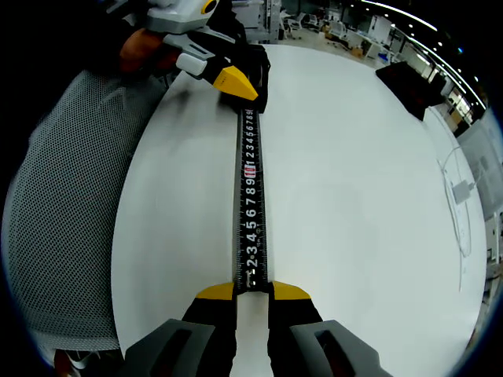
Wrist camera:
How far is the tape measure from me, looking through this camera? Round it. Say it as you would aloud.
twelve centimetres
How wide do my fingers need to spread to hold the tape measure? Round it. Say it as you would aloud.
two centimetres
